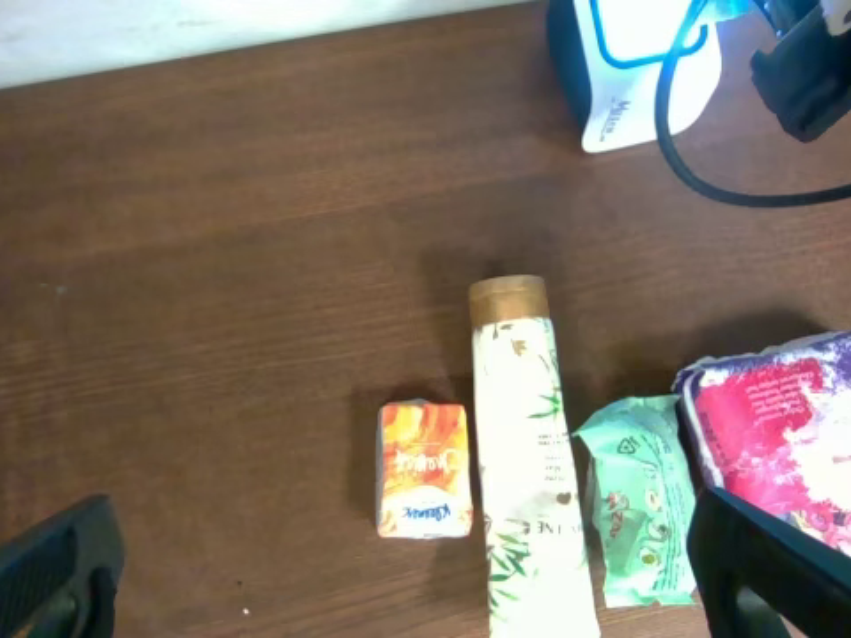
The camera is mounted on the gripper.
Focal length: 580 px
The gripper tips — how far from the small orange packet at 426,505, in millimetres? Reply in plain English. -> Straight-line range from the fingertips to the small orange packet at 426,505: 251 mm.
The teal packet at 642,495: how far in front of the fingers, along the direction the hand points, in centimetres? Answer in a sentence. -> Looking down the gripper's axis, the fingertips are behind the teal packet at 642,495 by 17.0 cm.
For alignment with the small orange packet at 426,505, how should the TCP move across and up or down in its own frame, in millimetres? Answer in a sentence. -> To center the small orange packet at 426,505 on the tool axis, the gripper moves 10 mm to the right and 172 mm down.
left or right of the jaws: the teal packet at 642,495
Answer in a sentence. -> To center on the teal packet at 642,495, the arm must translate right.
